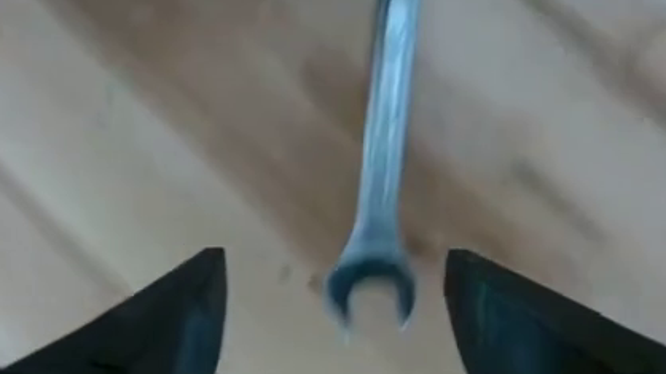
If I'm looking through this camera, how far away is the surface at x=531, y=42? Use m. 0.153 m
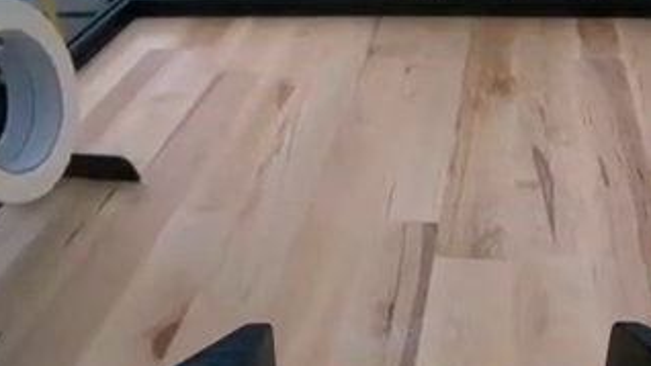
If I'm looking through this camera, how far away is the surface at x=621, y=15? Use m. 0.620 m
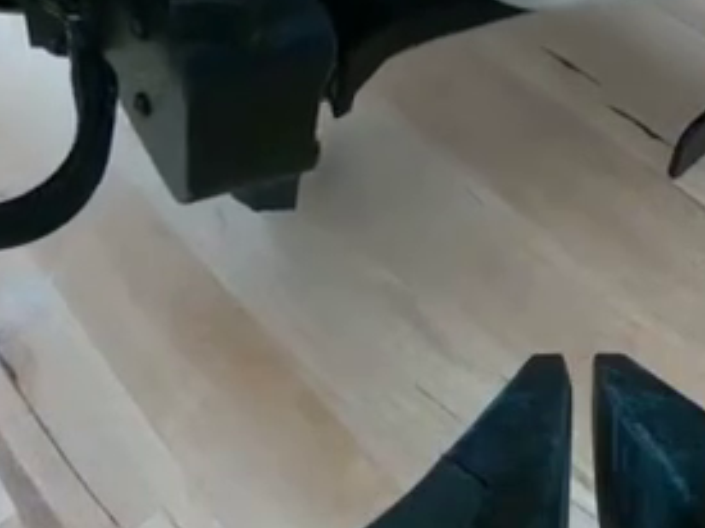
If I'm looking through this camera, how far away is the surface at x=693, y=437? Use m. 0.074 m
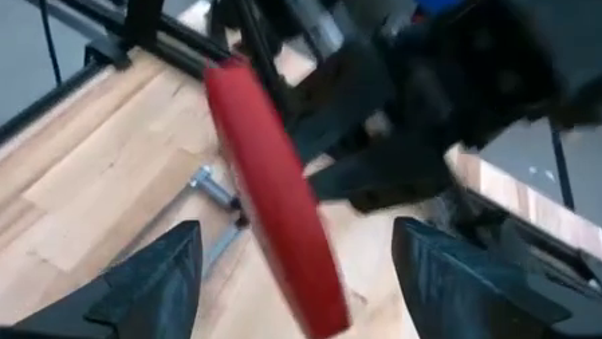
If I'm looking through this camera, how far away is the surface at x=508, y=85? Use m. 0.170 m
